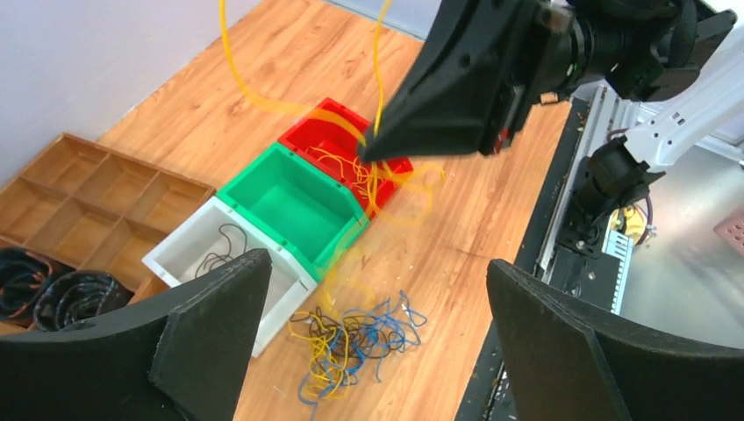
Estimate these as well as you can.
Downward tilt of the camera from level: 61 deg
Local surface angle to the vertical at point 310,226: 90 deg
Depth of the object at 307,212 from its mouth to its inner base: 8 centimeters
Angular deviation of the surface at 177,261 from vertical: 4 deg
